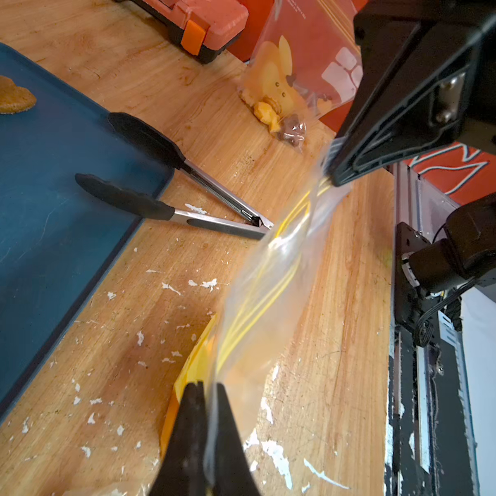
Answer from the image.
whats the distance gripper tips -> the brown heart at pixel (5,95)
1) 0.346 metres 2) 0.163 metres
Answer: 1
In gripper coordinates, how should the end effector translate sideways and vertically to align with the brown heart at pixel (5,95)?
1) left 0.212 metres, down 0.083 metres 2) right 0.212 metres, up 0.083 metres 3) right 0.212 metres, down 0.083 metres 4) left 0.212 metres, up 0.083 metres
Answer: 4
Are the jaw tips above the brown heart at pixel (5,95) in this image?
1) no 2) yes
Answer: 1
